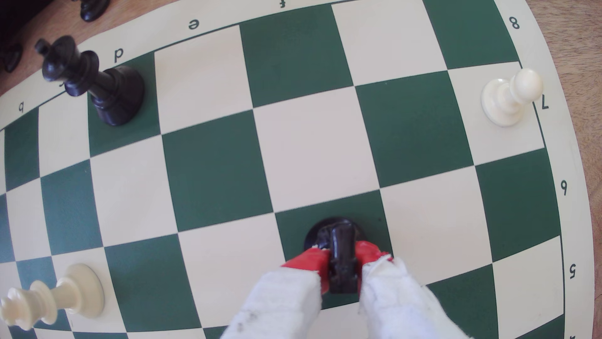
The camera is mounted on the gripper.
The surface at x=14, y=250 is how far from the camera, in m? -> About 0.133 m
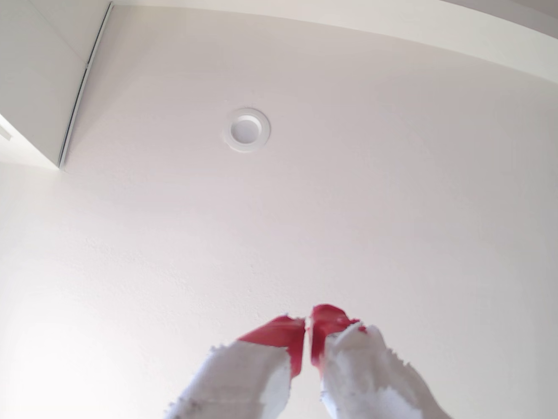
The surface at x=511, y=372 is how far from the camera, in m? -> About 0.781 m
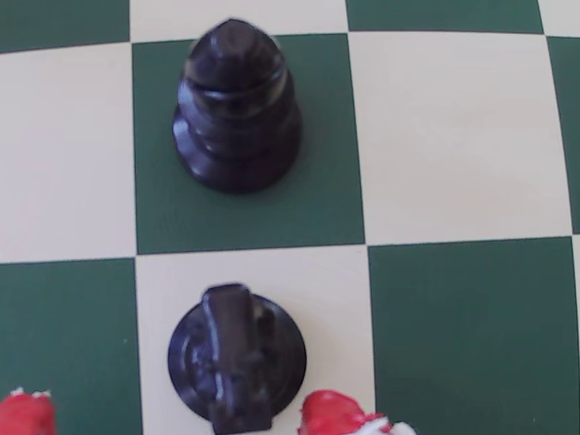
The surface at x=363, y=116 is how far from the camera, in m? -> About 0.138 m
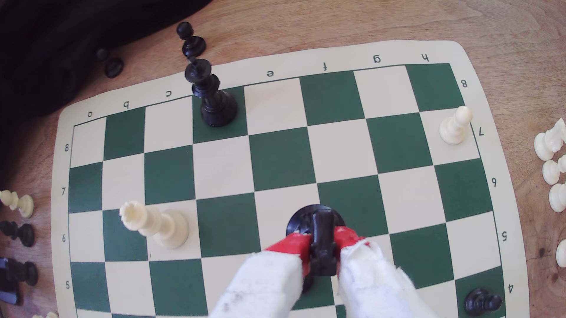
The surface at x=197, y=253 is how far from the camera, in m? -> About 0.203 m
